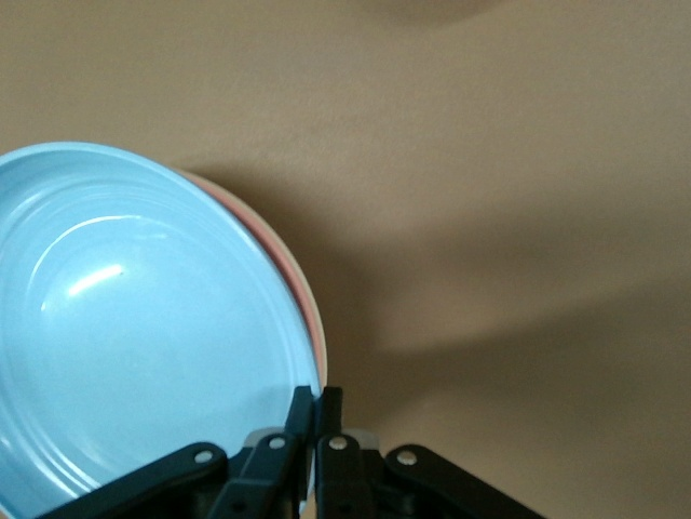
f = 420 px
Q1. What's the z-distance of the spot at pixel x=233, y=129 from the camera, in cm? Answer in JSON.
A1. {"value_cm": 21.8}

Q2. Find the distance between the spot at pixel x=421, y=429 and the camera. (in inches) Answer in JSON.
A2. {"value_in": 8.8}

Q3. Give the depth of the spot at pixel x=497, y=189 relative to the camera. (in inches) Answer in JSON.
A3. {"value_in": 7.9}

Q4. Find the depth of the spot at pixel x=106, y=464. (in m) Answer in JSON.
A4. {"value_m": 0.185}

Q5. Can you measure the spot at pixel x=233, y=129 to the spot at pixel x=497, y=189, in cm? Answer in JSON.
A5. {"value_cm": 13.7}

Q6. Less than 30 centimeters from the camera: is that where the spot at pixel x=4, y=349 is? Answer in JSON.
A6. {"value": true}

